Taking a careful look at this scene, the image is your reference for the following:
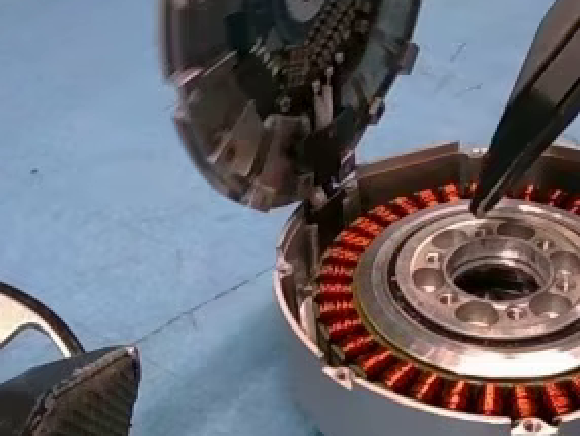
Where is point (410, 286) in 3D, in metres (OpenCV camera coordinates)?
(0.024, 0.014, 0.160)

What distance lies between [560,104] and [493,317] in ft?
0.138

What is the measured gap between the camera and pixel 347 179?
0.615ft

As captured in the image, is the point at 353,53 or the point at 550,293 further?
the point at 353,53

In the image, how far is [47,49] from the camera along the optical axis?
0.371m

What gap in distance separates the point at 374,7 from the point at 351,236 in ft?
0.169

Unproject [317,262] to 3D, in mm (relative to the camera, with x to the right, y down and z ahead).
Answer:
(6, 10, 177)

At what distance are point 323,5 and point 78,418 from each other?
111 mm

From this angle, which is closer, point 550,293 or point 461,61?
point 550,293

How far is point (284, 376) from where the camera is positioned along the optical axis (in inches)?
7.19

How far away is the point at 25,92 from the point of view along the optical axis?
33.5cm

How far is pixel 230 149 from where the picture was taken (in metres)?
0.151

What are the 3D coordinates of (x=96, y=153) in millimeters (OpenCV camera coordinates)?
(-67, -22, 284)

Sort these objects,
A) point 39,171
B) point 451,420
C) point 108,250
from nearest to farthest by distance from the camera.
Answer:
point 451,420
point 108,250
point 39,171

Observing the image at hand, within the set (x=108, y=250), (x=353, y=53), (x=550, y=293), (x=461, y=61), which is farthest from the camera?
(x=461, y=61)

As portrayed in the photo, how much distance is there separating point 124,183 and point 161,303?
0.067m

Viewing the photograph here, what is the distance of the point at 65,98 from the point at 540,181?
205mm

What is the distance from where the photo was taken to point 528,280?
16.8cm

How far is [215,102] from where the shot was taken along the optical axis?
0.143m

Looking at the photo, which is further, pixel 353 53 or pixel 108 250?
pixel 108 250

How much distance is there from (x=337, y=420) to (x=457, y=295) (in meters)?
0.035

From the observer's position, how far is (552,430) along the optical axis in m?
0.125

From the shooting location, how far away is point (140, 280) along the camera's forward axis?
0.717 ft
